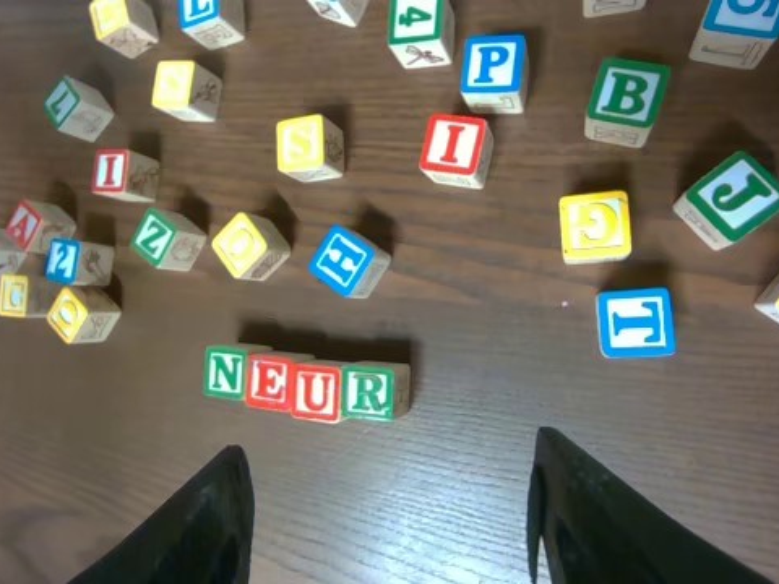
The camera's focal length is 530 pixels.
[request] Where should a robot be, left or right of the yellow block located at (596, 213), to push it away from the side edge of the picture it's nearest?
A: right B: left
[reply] A
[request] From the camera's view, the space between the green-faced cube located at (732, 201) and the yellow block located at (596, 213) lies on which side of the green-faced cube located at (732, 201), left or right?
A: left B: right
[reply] A
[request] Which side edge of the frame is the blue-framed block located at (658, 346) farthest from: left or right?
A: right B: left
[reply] B
